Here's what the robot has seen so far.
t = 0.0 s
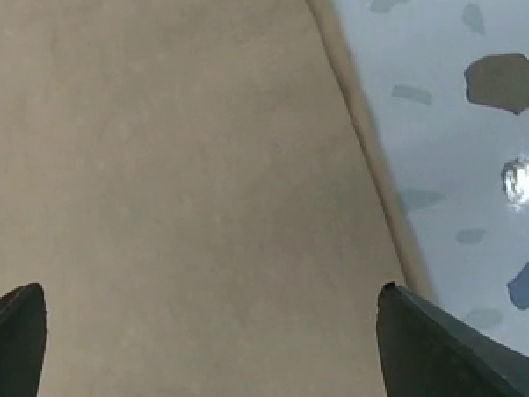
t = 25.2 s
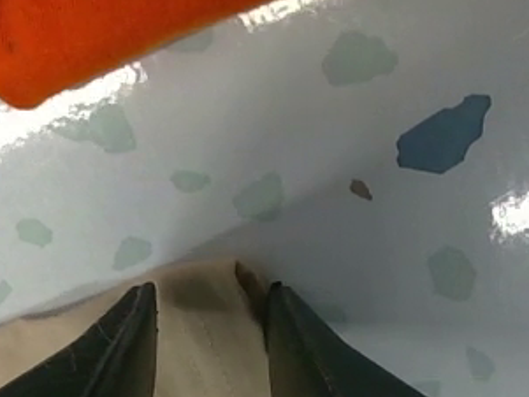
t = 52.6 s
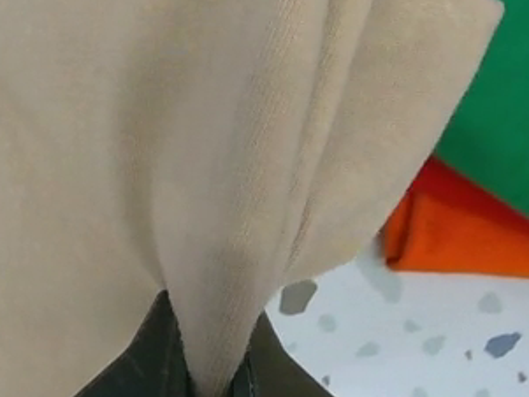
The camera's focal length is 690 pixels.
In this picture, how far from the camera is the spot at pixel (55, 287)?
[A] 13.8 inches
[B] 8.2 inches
B
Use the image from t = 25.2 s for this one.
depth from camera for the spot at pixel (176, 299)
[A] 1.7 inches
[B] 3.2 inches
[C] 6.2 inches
C
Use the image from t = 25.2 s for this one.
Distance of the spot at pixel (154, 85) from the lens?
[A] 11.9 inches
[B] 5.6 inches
B
